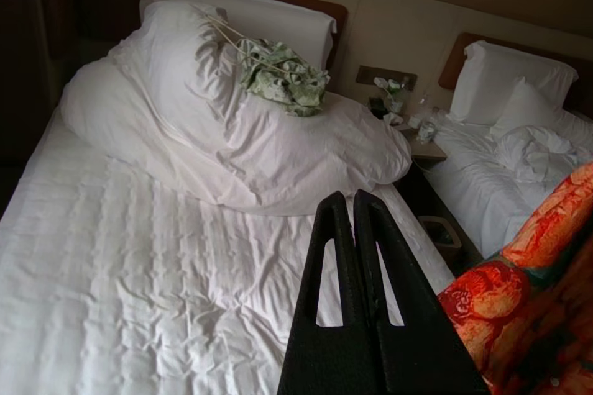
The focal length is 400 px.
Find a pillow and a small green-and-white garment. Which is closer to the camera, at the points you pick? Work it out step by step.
Pillow: pixel (497, 64), depth ≈ 209.6 cm
Small green-and-white garment: pixel (293, 87), depth ≈ 112.8 cm
Depths: 112.8 < 209.6
Closer to the camera: small green-and-white garment
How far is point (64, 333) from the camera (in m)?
0.761
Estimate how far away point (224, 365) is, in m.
0.791
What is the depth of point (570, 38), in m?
2.286
